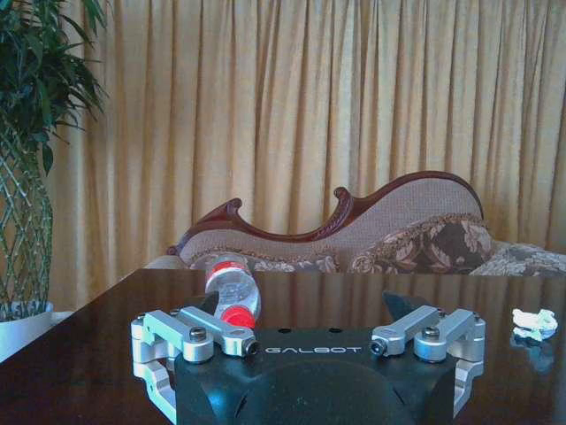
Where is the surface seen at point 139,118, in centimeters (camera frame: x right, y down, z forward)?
(-93.6, -63.5, 223.0)

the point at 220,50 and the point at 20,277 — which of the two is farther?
the point at 220,50

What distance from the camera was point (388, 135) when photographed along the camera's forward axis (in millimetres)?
2377

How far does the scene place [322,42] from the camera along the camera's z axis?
7.493 feet

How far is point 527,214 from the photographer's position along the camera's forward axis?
2538mm

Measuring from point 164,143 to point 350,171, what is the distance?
1.24 metres

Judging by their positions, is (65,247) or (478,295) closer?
(478,295)

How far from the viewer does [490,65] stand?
2.41 meters

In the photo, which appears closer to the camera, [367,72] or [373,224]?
[373,224]

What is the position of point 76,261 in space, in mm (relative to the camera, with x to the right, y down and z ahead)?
(-1351, 290, 2242)

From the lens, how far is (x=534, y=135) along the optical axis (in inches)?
98.19

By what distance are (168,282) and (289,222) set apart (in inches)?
71.80

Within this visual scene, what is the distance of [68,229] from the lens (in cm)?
224.3

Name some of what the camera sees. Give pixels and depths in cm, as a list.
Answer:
- bottle (232, 291): 41.1 cm

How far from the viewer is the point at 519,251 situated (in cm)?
155.6

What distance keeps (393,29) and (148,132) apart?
1767mm

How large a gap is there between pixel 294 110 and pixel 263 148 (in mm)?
319

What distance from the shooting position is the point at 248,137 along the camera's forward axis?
2.27 m
